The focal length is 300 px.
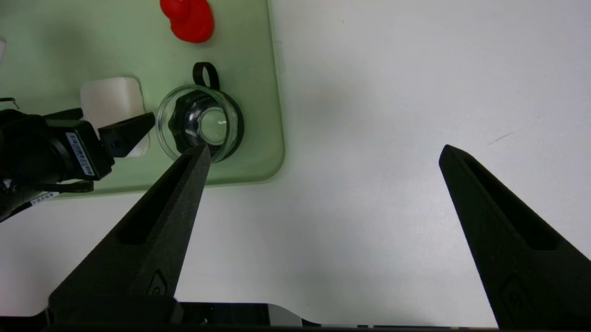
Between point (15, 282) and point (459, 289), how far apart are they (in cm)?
56.7

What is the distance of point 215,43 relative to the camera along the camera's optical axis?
314mm

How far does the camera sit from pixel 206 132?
0.328 meters

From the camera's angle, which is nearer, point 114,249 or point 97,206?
point 114,249

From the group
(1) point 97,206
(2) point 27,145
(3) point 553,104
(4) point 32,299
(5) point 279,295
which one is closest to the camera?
(2) point 27,145

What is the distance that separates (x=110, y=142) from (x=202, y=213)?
125 mm

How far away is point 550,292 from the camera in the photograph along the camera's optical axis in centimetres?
6.2

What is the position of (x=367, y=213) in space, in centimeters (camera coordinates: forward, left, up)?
(30.5, -7.1, -4.7)

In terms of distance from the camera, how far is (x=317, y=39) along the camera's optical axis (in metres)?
0.295

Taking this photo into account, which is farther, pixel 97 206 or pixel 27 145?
pixel 97 206

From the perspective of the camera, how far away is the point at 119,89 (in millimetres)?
314

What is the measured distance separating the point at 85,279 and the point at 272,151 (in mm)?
258

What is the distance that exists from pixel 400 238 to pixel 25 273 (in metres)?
0.495

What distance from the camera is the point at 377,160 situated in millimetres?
297

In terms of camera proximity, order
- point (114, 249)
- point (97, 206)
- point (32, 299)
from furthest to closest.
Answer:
1. point (32, 299)
2. point (97, 206)
3. point (114, 249)

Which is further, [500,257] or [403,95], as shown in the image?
[403,95]

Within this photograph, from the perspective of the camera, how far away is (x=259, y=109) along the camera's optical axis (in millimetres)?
314

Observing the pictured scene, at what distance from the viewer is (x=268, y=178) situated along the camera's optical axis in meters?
0.321

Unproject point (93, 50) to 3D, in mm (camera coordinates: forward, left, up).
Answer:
(344, 237, 137)

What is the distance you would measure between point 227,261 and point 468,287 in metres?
0.255

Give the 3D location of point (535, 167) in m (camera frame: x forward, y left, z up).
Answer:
(0.270, -0.216, 0.000)

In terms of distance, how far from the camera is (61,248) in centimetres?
39.0

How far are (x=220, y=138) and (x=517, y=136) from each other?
0.289 metres
